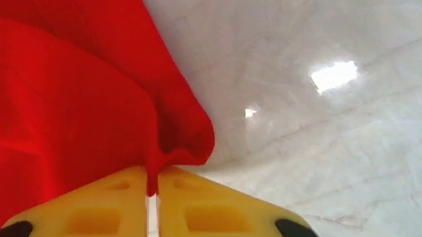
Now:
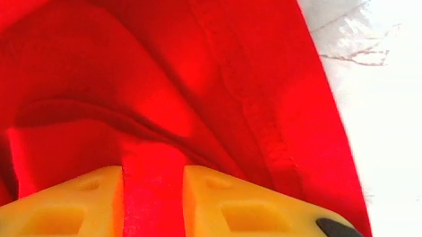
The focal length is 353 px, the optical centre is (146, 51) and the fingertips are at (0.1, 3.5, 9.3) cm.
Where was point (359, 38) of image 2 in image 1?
[346, 207]
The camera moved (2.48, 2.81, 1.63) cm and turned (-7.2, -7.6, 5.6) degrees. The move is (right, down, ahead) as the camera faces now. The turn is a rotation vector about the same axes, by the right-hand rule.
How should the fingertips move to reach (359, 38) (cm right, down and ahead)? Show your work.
Match in image 1: (346, 207)
Lens distortion: small
Corrected for the turn = (346, 207) rotated by (7.2, 7.6, -5.6) degrees = (415, 145)
Parallax in y = 145 - 38 = 107 px
Pixels from centre = 145 - 51 = 94 px
Depth = (focal length * move down - pixels from centre * move ahead) / parallax = (353 * 2.81 - 94 * 1.63) / 107 = (991.93 - 153.22) / 107 = 838.71 / 107 = 7.8 cm
Right of the camera = (x - centre x) * depth / focal length = (359 - 146) * 7.8 / 353 = 4.7 cm
Down from the camera = (y - centre y) * depth / focal length = (38 - 51) * 7.8 / 353 = -0.3 cm
Offset = (right, down, depth) - fingertips = (4.7, -0.3, 7.8) - (0.1, 3.5, 9.3) = (4.6, -3.8, -1.5) cm
Between the fingers? no
